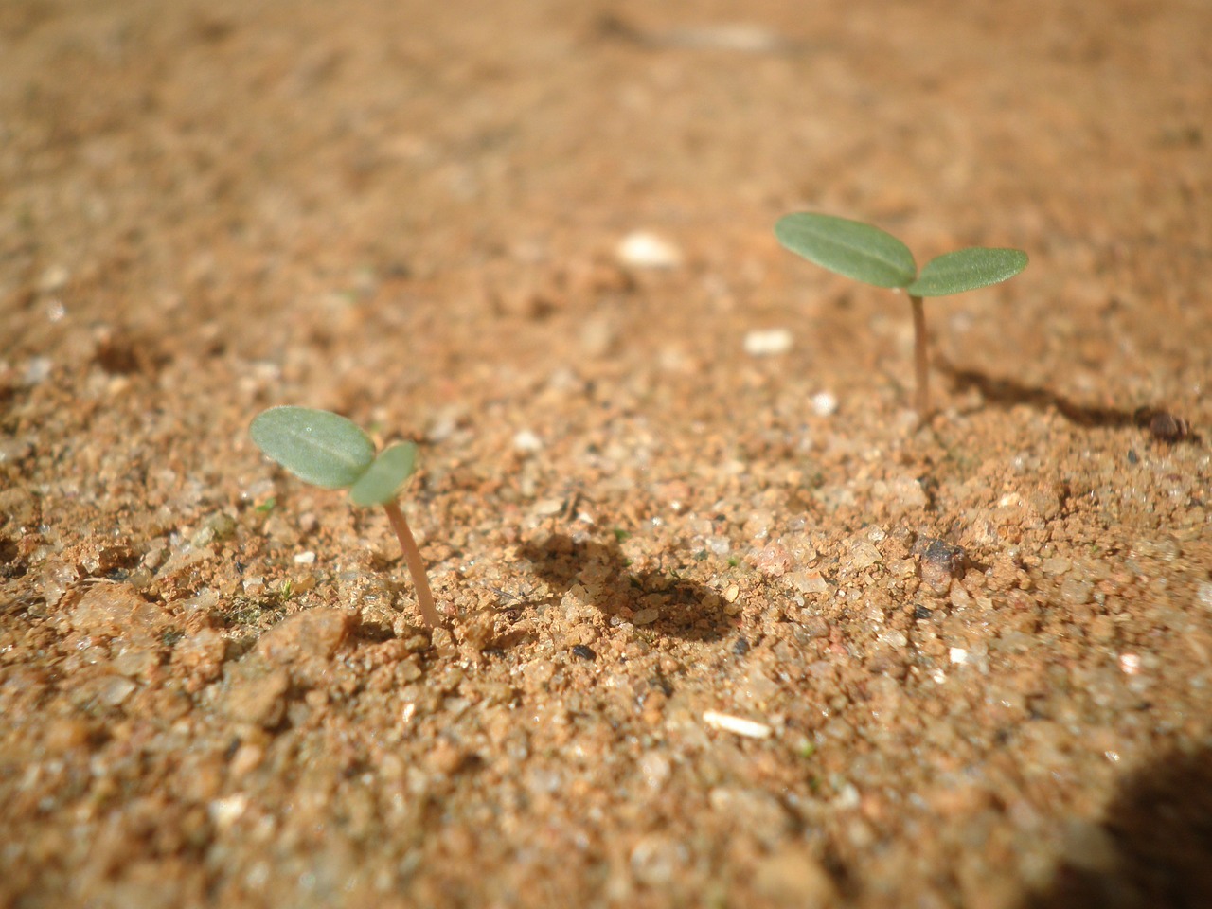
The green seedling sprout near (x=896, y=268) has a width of 21 mm.
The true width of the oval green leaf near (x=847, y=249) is 5 mm.
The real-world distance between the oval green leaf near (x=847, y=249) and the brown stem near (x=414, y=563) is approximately 48 mm.
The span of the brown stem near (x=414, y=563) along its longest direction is 11 mm.
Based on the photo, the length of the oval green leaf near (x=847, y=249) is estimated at 14 mm.
